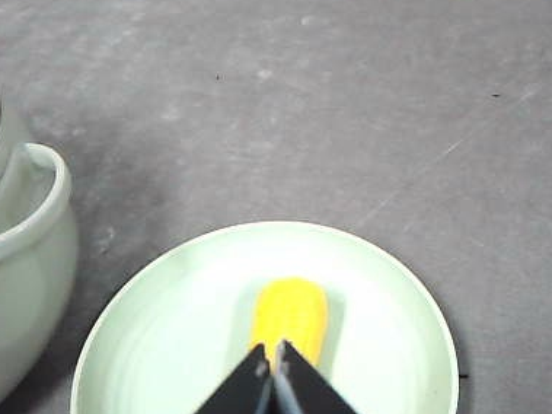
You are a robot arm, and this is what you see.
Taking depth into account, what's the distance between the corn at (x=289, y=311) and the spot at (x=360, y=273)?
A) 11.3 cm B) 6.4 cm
B
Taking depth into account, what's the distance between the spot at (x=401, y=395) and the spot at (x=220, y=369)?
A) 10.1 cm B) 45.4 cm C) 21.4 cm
A
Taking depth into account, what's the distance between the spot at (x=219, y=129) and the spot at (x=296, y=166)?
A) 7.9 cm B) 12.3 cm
A
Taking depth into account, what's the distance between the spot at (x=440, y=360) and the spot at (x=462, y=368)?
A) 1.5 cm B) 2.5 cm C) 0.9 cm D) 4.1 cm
B
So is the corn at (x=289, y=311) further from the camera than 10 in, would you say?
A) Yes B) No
A
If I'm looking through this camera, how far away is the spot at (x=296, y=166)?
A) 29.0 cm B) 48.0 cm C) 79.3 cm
B
